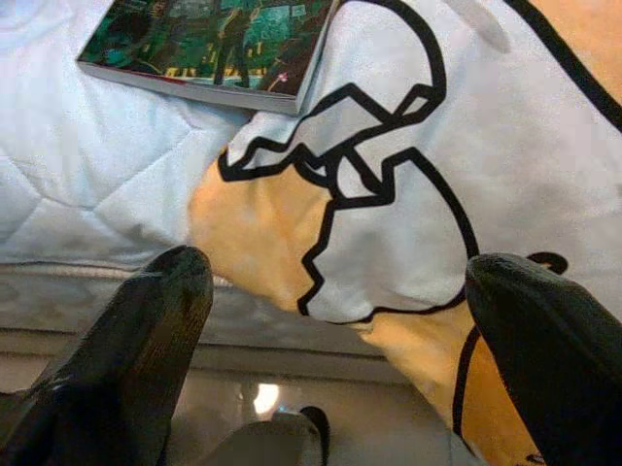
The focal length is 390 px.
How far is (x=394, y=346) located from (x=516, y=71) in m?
0.170

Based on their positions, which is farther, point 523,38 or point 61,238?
point 61,238

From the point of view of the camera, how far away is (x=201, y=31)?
0.755ft

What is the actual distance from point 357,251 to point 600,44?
138 millimetres

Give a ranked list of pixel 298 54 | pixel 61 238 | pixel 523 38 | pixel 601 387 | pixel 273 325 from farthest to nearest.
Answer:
pixel 273 325
pixel 61 238
pixel 298 54
pixel 523 38
pixel 601 387

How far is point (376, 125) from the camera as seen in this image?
0.197 metres

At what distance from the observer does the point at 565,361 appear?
0.221ft

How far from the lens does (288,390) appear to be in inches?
28.17

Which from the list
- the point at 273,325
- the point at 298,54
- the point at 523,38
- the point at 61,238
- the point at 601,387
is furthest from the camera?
the point at 273,325

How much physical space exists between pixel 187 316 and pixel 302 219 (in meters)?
0.134

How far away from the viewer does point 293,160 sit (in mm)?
209

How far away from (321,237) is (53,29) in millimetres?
228

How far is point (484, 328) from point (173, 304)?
72mm

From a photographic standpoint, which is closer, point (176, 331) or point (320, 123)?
point (176, 331)

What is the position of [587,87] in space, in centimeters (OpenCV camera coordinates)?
(11.4, -5.9, 16.4)

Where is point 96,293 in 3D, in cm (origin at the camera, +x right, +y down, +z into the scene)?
(-17.4, 5.1, 32.9)

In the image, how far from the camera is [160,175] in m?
0.237

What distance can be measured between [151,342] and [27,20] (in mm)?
308

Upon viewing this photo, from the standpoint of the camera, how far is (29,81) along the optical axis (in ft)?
0.833

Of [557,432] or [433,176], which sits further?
[433,176]

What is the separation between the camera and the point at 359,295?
0.234 m

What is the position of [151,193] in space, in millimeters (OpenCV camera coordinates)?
(-94, -22, 238)

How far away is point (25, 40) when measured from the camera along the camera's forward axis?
0.265m
